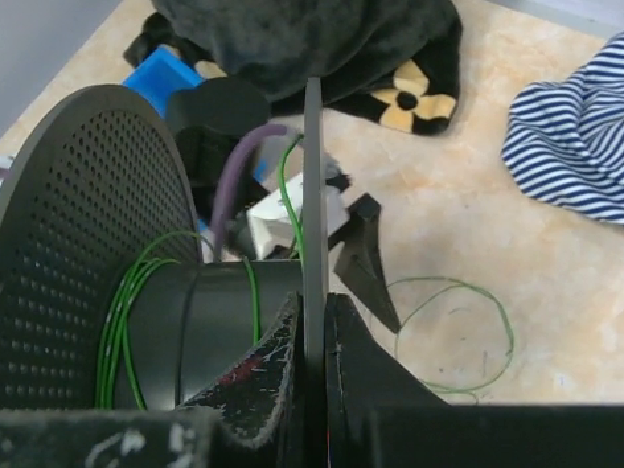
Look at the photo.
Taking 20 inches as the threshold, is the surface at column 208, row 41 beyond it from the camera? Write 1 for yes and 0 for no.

1

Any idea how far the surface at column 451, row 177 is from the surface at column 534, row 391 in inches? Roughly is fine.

about 9 inches

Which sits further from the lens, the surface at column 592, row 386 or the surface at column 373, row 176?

the surface at column 373, row 176

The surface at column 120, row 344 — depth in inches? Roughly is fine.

about 6 inches

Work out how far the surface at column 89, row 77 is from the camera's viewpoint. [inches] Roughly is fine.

about 33 inches

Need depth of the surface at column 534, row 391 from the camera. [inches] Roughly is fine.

about 19 inches

